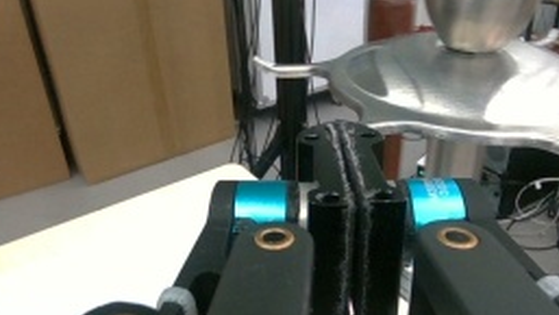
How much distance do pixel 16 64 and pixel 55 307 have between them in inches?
59.51

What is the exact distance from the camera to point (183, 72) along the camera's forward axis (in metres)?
2.104

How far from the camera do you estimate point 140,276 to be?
2.066 feet

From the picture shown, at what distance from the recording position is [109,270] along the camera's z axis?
25.36 inches

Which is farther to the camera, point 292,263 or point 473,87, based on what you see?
point 473,87

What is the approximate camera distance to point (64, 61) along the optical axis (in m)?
1.812

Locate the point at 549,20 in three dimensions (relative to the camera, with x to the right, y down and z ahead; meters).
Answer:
(1.750, -0.890, 2.995)

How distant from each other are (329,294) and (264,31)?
1.896 m

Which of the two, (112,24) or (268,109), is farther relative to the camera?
(268,109)

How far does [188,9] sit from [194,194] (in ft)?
4.645

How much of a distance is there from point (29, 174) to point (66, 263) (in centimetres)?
152.5

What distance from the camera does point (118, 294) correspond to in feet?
1.981

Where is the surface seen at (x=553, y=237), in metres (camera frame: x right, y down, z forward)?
(0.939, 0.276, 1.603)

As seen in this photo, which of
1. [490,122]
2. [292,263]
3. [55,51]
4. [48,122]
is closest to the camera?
[292,263]

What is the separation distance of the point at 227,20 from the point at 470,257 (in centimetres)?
221.1

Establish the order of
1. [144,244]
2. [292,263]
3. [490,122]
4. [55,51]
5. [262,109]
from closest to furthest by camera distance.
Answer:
[292,263]
[490,122]
[144,244]
[55,51]
[262,109]

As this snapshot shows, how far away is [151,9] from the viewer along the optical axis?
191.7 centimetres

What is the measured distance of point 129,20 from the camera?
1888 millimetres

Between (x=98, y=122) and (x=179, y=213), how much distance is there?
1385 millimetres

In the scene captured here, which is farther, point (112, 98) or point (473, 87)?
point (112, 98)

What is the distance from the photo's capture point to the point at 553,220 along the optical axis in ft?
5.434

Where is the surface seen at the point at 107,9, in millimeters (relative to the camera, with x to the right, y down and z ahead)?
(-666, -574, 1824)

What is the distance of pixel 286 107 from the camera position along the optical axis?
1.617 meters
